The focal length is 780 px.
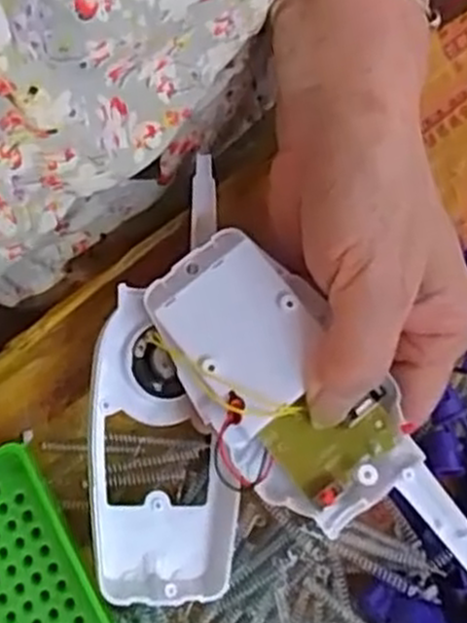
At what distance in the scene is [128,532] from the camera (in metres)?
0.30

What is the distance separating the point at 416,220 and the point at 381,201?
0.01 m

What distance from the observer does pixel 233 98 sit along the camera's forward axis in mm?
340

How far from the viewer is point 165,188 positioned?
1.142 ft

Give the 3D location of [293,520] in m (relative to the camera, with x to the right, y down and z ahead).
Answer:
(0.022, 0.078, 0.319)

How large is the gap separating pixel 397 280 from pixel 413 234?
0.056 feet

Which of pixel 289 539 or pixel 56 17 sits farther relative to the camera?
pixel 289 539

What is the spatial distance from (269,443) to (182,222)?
0.09 m

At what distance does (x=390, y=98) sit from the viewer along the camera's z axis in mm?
272

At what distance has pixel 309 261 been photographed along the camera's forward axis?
28.1cm

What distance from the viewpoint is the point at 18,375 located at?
0.33m

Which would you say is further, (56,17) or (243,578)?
(243,578)

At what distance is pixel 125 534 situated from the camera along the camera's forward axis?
301 mm

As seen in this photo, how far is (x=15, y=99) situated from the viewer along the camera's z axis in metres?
0.22

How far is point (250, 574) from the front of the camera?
0.32m

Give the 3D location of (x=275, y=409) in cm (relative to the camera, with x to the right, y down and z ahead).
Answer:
(1.4, 3.3, 29.1)

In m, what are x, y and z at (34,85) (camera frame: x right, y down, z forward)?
(-0.058, -0.066, 0.216)

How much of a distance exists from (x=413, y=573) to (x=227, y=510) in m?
0.08

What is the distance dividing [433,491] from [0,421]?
0.553ft

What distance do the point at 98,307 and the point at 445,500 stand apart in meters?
0.15
